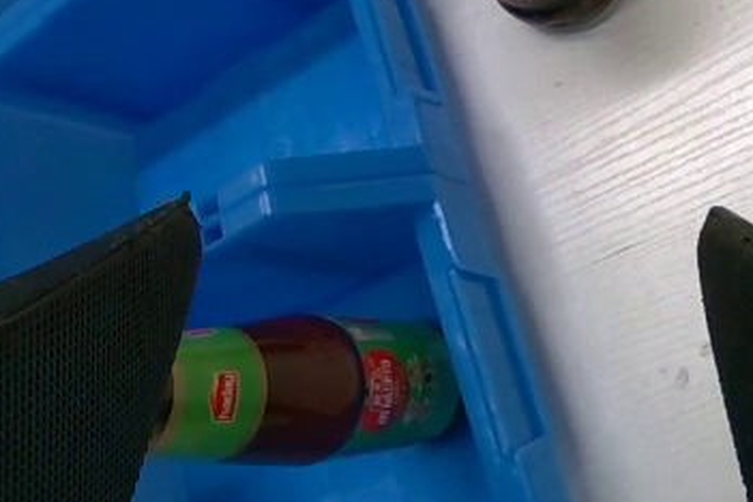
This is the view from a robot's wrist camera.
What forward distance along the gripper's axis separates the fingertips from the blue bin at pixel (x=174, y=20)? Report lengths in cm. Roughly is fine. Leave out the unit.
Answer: 24
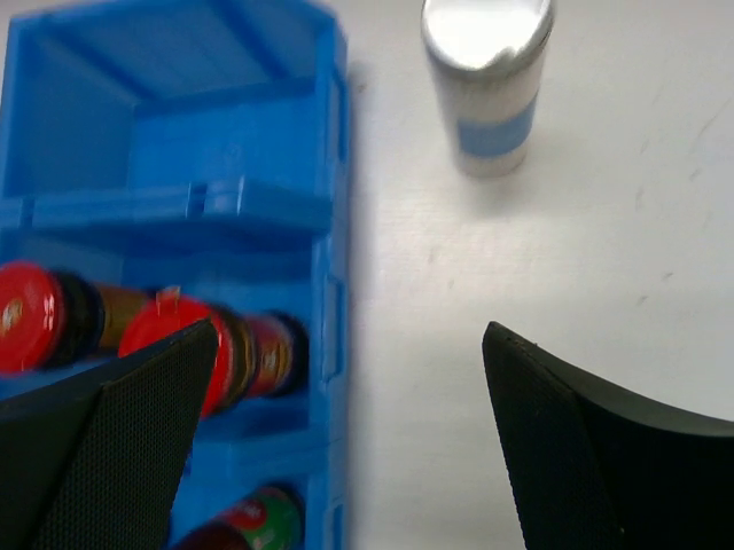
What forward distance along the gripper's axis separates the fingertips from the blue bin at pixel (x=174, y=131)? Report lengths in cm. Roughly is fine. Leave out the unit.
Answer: 29
